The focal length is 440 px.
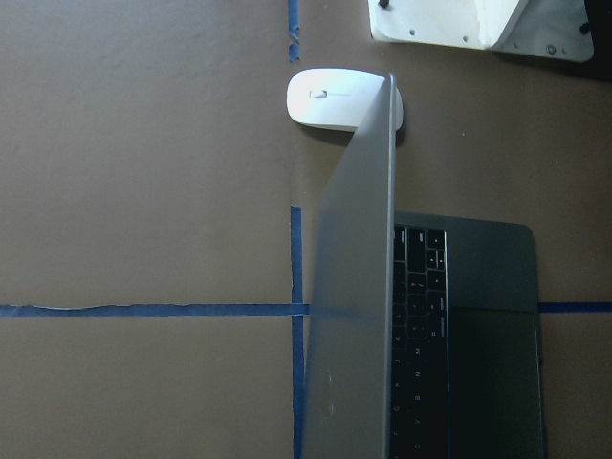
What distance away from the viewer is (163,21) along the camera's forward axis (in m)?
0.41

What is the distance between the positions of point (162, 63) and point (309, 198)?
0.18 meters

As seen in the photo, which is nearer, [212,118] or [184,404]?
[184,404]

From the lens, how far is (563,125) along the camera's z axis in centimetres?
47.0

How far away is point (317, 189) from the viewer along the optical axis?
0.41m

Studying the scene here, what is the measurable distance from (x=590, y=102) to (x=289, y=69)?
332 millimetres

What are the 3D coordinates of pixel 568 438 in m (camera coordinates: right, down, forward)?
(0.232, 0.183, 0.390)

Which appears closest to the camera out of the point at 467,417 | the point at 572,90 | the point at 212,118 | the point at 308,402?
the point at 308,402

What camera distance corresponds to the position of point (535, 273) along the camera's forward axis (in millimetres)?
417

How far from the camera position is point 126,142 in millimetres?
381

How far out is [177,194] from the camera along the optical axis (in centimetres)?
38.0

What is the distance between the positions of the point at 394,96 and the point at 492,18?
330 mm

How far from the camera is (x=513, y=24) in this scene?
43.6cm

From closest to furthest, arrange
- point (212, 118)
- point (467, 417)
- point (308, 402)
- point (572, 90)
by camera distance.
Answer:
point (308, 402)
point (467, 417)
point (212, 118)
point (572, 90)

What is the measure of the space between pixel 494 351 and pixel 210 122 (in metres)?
0.32

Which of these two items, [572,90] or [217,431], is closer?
[217,431]

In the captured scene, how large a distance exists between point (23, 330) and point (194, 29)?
0.980 feet

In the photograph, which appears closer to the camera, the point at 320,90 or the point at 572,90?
the point at 320,90

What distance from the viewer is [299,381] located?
365 millimetres

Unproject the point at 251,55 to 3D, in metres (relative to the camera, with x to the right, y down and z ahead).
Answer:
(-0.052, -0.167, 0.423)

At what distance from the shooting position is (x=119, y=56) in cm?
39.7

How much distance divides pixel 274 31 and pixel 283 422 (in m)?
0.36

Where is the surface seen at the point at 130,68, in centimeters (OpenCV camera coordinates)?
(-15.7, -14.6, 39.7)
